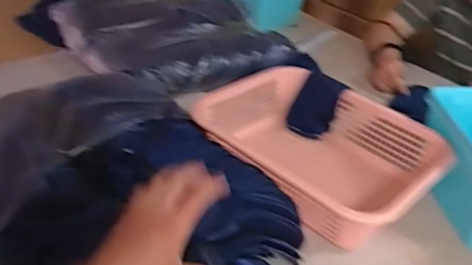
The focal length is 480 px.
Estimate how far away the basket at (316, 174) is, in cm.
84.6
